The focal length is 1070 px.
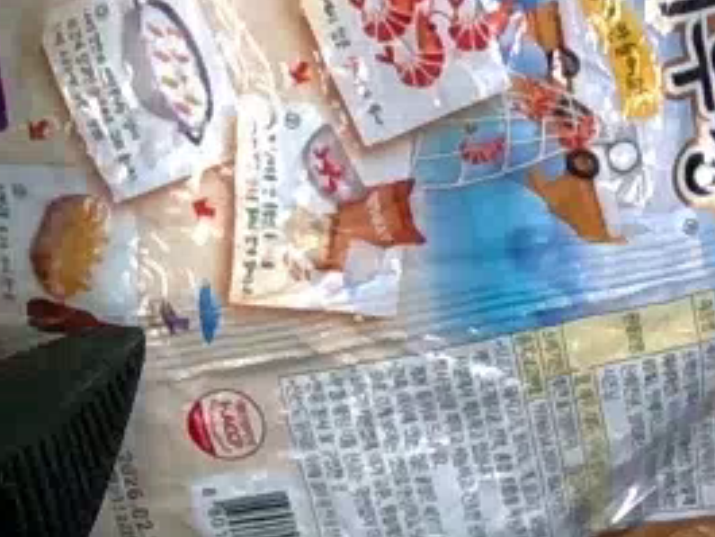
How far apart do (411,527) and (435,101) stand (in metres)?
0.09

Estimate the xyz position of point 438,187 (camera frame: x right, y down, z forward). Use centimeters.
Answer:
(1.5, -1.5, 20.1)

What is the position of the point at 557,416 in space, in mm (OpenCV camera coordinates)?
(40, 29, 212)

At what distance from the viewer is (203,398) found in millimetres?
219

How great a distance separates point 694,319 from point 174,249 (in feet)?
0.33

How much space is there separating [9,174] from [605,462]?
5.13 inches

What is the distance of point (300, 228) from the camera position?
207 millimetres

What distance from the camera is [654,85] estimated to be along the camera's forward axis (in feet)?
0.63

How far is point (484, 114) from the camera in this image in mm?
197

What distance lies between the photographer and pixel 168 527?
0.759 feet

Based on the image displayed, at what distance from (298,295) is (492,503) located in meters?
0.06

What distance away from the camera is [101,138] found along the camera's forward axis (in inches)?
8.27

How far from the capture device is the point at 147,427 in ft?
0.73

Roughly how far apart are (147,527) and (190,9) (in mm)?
106

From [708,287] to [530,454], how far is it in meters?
0.05

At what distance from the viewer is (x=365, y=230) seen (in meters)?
0.20

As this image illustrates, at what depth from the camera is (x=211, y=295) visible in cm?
21.3

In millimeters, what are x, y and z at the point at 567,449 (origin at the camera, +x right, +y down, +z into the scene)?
(42, 36, 214)
